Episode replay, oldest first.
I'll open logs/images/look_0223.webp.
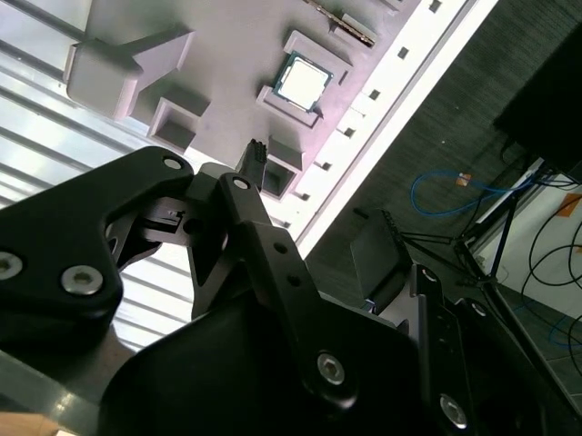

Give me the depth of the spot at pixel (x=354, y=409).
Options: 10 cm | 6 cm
6 cm
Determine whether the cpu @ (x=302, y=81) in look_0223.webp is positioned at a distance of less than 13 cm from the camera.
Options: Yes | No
No
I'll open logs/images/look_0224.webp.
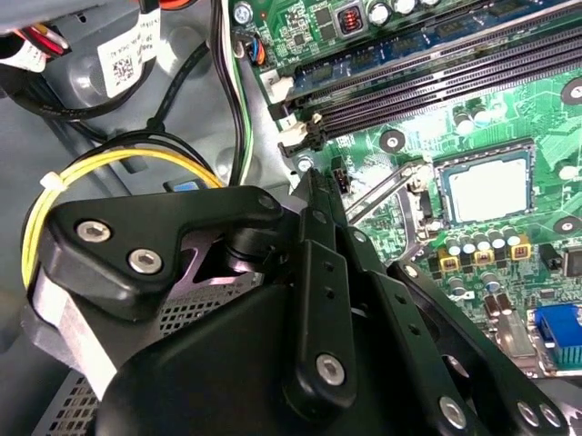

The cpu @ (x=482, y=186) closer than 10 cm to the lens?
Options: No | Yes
No
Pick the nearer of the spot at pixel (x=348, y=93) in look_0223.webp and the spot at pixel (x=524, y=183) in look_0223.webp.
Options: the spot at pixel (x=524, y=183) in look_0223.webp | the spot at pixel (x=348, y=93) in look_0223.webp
the spot at pixel (x=348, y=93) in look_0223.webp
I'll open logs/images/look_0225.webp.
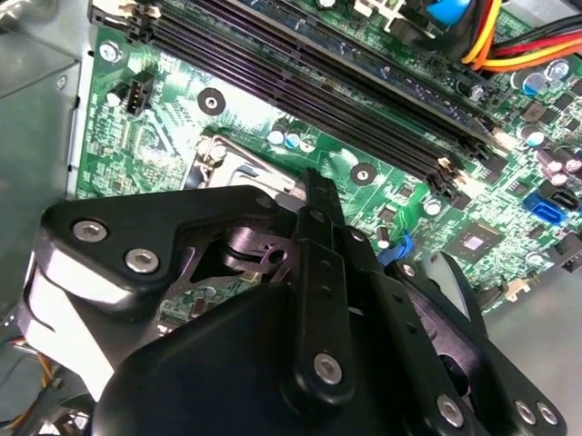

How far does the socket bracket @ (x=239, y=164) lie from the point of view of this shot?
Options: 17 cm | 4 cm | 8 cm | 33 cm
17 cm
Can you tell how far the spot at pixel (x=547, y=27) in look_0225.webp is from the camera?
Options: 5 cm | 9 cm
9 cm
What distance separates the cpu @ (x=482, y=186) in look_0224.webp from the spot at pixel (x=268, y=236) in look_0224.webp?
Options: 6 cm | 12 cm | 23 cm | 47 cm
12 cm
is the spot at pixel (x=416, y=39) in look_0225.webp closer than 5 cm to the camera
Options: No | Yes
No
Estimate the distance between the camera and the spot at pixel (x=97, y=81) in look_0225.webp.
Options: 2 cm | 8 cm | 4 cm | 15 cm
15 cm
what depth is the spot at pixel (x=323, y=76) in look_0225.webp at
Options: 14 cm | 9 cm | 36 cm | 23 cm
14 cm
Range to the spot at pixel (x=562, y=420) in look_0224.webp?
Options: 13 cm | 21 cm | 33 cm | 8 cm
8 cm
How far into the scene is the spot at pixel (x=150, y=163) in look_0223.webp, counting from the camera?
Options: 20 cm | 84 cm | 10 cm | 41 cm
10 cm
